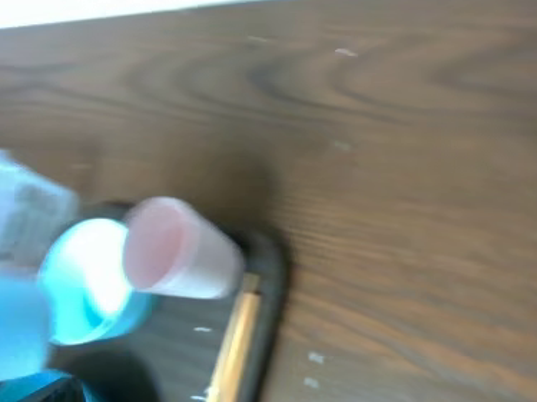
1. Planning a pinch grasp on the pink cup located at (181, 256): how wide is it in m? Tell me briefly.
I'd estimate 0.095 metres.
